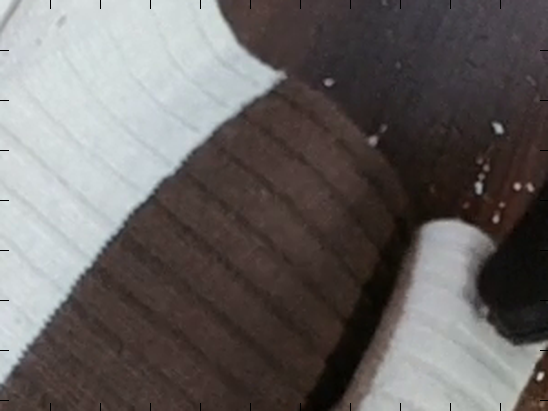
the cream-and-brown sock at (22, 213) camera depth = 0.09 m
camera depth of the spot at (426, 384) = 0.09 m
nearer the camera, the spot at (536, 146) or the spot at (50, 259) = The spot at (50, 259)
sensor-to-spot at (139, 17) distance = 0.10 m
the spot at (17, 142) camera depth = 0.09 m
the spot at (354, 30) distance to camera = 0.13 m
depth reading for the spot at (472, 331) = 0.09 m
